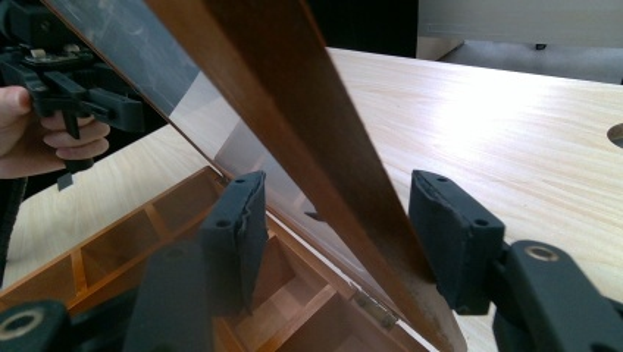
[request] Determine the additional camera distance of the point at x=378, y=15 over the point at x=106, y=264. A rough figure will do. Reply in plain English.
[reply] Around 813mm deeper.
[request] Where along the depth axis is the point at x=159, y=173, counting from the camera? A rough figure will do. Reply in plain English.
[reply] I'd say 440mm.
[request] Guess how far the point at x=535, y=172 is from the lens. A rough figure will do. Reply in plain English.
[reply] About 269mm.
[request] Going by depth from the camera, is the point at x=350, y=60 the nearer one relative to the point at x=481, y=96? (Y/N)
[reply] N
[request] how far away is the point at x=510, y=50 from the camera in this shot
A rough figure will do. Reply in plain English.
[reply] The point at x=510, y=50 sits about 1698mm away.
